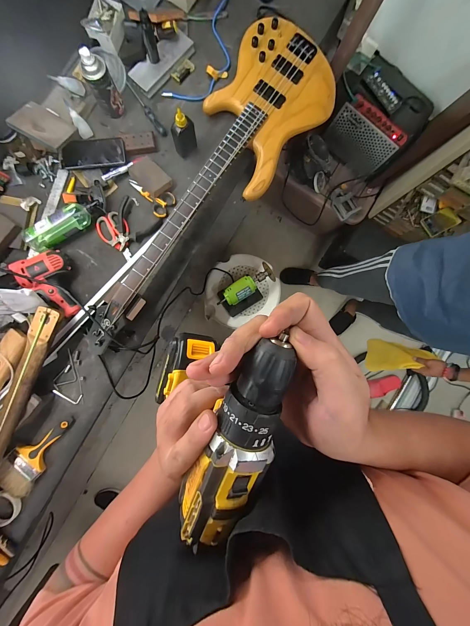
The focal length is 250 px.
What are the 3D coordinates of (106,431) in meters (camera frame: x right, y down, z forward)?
(-0.749, 0.690, 1.450)

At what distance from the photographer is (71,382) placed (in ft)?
2.30

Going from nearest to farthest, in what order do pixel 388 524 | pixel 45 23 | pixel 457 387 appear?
pixel 388 524, pixel 45 23, pixel 457 387

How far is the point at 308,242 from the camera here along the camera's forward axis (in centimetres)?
143.6

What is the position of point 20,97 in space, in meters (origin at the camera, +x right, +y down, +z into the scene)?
(-0.547, -0.548, 0.632)

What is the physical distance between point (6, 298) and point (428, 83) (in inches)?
58.74

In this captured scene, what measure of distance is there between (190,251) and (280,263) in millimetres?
875

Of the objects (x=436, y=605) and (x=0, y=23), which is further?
(x=0, y=23)

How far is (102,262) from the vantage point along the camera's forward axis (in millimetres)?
716

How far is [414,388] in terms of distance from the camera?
141.0 centimetres

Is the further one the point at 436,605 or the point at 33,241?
the point at 33,241

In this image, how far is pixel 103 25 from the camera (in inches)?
26.78

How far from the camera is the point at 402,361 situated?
3.049 feet

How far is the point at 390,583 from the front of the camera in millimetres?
160

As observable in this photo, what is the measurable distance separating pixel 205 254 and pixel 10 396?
3.459ft

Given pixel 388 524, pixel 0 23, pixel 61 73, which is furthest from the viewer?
pixel 61 73

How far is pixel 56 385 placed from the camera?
2.282ft

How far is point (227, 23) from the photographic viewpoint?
74.4 centimetres

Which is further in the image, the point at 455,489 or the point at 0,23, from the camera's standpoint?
the point at 0,23

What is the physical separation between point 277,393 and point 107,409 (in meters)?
1.54

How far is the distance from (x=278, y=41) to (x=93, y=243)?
77.2 cm

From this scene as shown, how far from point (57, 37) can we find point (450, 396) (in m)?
2.33

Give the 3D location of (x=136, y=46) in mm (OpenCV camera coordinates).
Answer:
(-274, -740, 690)
